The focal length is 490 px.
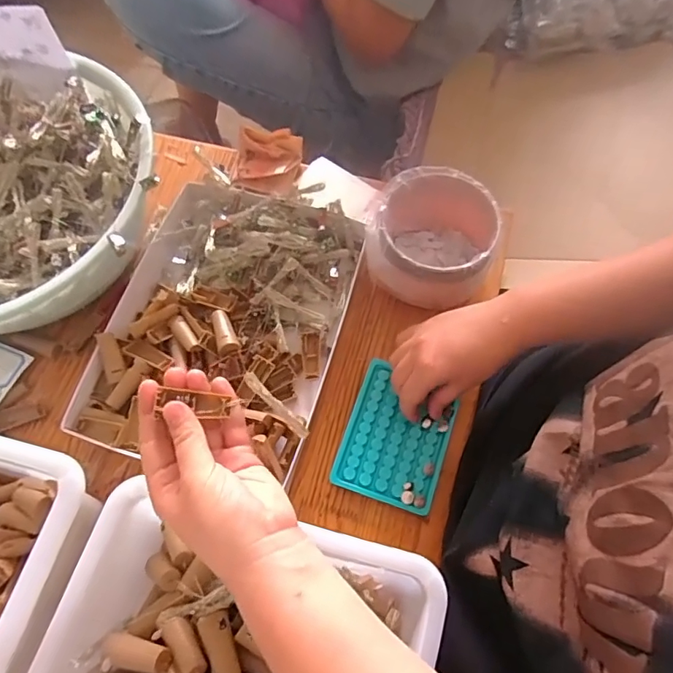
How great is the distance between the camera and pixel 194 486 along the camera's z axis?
0.287m

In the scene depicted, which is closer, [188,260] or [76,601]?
[76,601]

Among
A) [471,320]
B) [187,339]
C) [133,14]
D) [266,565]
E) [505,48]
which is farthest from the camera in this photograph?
[505,48]

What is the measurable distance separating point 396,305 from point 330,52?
21.71 inches

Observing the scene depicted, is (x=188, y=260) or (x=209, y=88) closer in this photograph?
(x=188, y=260)

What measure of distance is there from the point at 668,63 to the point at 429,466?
0.711m

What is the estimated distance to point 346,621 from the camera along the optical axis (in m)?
0.274

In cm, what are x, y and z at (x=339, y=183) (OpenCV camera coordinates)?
(0.6, -18.7, 61.4)

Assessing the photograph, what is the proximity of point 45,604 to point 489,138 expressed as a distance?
2.627 ft

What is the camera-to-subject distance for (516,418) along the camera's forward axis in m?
0.463

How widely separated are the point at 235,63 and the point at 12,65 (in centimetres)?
30.3

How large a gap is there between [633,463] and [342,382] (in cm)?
28.4

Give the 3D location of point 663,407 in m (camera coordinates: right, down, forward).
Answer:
(0.175, 0.038, 0.250)

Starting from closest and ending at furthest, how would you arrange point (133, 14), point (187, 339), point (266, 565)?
point (266, 565), point (187, 339), point (133, 14)

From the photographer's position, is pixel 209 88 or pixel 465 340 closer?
pixel 465 340

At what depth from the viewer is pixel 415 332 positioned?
0.444 m

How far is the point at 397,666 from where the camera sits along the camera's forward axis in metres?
0.271

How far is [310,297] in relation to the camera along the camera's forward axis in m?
0.521

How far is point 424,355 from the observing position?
0.402m

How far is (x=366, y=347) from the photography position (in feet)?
1.650

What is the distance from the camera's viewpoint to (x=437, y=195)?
51.2 cm

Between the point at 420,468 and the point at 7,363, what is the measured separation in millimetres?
424

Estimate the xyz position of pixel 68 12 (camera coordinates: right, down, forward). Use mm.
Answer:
(-862, -1046, 1683)
